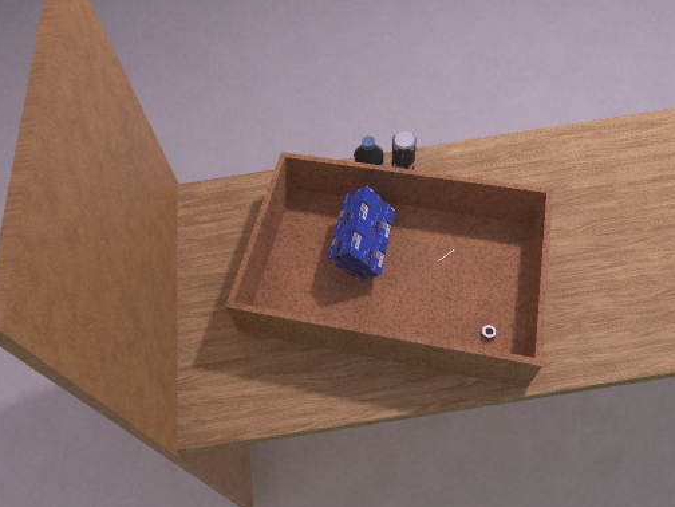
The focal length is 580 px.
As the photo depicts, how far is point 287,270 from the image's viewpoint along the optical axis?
1.300m

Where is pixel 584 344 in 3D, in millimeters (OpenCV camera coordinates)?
(499, 183, 1167)

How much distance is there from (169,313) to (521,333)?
0.729m

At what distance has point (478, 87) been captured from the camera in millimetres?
2617

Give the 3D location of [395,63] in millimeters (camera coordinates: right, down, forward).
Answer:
(273, -886, 2734)

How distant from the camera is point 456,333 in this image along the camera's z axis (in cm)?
119.4

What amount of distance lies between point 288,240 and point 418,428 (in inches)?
34.11

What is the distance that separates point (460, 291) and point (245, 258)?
1.510ft

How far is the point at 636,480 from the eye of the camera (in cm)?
172.8

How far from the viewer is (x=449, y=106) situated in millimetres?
2570

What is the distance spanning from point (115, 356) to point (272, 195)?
520 mm

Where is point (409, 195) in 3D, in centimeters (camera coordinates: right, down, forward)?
(16.5, -13.3, 133.3)

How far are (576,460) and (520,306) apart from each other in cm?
84.0

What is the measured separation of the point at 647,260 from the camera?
125.5 cm

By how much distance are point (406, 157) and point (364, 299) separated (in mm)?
338

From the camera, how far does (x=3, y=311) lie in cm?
60.6

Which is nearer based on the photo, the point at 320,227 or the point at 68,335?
the point at 68,335

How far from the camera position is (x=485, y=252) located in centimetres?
128.9

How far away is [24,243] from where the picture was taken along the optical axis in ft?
2.205
